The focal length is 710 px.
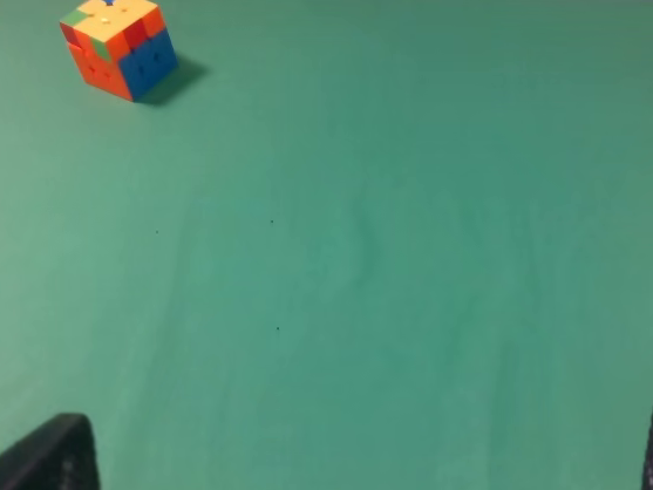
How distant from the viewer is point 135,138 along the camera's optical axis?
574 millimetres

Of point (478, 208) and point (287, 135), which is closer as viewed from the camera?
point (478, 208)

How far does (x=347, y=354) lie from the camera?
1.411ft

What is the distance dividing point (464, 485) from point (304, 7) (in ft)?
1.579

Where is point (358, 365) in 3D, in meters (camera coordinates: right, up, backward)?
(0.019, -0.072, -0.425)

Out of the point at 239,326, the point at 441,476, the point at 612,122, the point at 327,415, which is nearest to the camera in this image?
the point at 441,476

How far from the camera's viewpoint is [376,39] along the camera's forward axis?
648mm

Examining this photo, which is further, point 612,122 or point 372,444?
point 612,122

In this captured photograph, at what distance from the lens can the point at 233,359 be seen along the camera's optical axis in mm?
433

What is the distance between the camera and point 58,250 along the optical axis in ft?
1.640

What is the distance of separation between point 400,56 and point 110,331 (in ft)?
1.130

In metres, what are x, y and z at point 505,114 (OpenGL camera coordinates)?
(0.143, 0.104, -0.570)

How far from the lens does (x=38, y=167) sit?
557 mm

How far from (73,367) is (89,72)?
276 millimetres

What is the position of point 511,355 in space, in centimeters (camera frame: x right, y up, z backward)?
(11.0, -6.6, -42.2)

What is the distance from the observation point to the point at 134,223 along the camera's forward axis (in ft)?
1.683

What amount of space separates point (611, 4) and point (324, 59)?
27.5cm

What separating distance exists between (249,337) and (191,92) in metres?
0.259

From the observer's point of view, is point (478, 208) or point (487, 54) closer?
point (478, 208)

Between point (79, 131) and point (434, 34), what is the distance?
1.043ft

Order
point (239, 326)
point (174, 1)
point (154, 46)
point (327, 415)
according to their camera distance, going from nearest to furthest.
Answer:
point (327, 415) → point (239, 326) → point (154, 46) → point (174, 1)

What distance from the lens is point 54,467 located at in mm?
91

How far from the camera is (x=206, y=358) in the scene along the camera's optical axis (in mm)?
435
